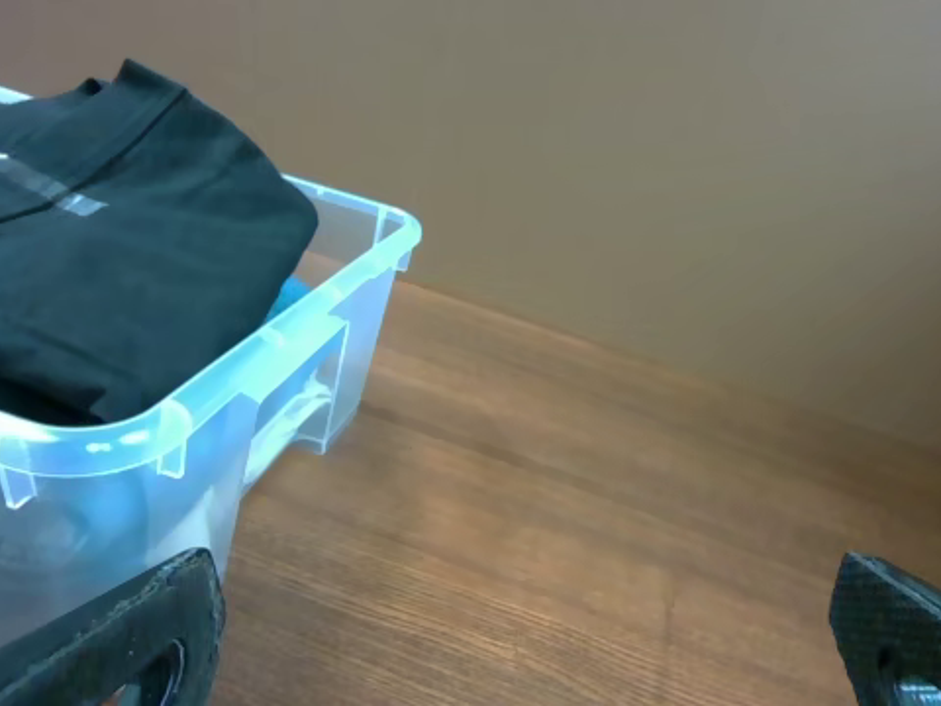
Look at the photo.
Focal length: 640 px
**Give the lateral move that would center the gripper on the dark garment at 114,242. Tell me briefly.**
Around 18.9 cm left.

**how far ahead along the gripper direction is the dark garment at 114,242
Tell me briefly.**
The dark garment at 114,242 is 19.7 cm ahead.

